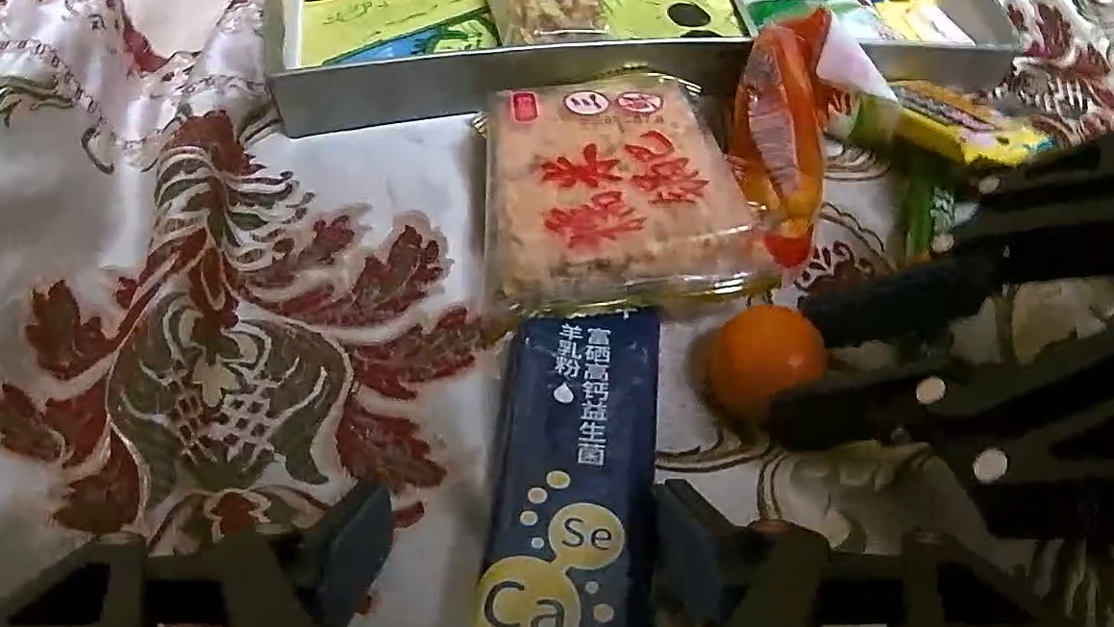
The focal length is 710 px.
Which way across the photo must the rice cracker pack at pixel (613,193) be dragged so that it reaches the orange snack bag at pixel (782,136)? Select right or left.
A: right
B: left
A
To place the painted tray at pixel (363,88) at the horizontal centre of the image, should we move it left or right?
A: left
B: right
B
For grasp planning: is the width of the rice cracker pack at pixel (613,193) less than 2 in?
A: No
B: Yes
A
Assuming the painted tray at pixel (363,88) stays put, should the rice cracker pack at pixel (613,193) be carried down or up in the picture to reach it?
A: up
B: down
A
